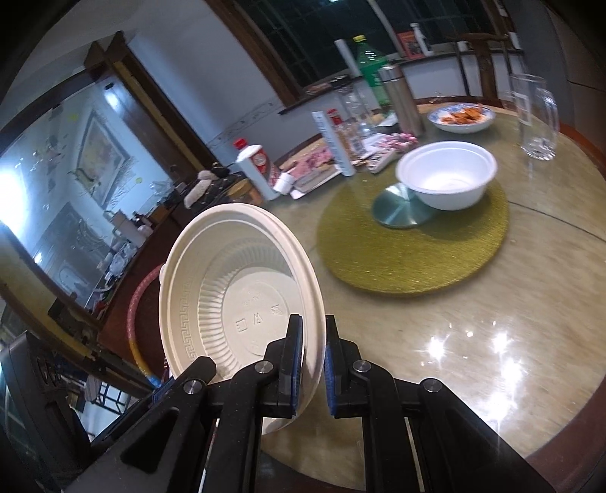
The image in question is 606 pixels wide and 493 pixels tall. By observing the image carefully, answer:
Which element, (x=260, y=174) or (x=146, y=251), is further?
(x=146, y=251)

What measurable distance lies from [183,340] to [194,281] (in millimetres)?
50

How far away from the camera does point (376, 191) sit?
0.411 meters

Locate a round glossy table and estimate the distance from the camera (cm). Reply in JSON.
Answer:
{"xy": [473, 311], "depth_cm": 21.4}

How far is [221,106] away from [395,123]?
1.637 m

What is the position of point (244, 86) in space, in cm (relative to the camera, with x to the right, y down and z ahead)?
(-49.3, -134.1, 137.2)

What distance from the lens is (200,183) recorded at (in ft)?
2.341

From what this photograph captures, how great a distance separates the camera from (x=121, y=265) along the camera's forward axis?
1.004 m

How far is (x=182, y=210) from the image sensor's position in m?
1.381

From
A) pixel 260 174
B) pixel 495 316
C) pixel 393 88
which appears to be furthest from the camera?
pixel 260 174

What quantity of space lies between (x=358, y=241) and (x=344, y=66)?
5.315ft

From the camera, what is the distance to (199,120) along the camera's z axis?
1.634 m

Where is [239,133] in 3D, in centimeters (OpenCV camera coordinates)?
(-58.3, -107.7, 169.7)

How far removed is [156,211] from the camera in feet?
4.092

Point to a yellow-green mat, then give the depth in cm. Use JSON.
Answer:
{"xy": [413, 257], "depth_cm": 28.3}

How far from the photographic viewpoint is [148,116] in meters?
1.146

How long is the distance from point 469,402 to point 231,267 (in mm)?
257

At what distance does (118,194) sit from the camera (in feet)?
3.555

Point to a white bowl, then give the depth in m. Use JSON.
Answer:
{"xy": [447, 174], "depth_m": 0.316}

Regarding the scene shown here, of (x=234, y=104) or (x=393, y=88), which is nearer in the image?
(x=393, y=88)
